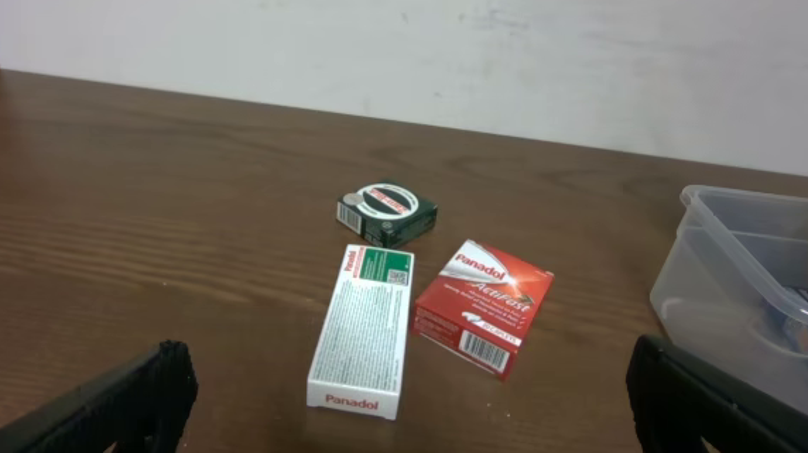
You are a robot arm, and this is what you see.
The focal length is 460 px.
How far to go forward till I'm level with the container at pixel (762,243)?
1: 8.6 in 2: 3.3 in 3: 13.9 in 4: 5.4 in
1

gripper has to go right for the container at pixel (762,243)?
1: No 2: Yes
2

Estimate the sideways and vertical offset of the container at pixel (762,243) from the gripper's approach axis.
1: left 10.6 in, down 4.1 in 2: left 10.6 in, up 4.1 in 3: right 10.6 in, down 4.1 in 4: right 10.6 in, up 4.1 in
3

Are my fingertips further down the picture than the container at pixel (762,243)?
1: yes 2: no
1

